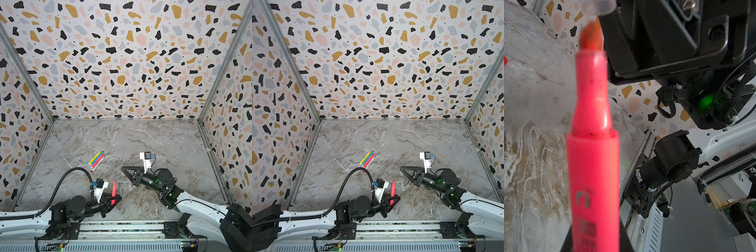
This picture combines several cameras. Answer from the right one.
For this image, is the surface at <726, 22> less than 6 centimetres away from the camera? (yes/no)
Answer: no
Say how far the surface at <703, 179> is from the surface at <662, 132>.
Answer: ~24.1 centimetres
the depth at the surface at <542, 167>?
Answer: ~23.8 centimetres
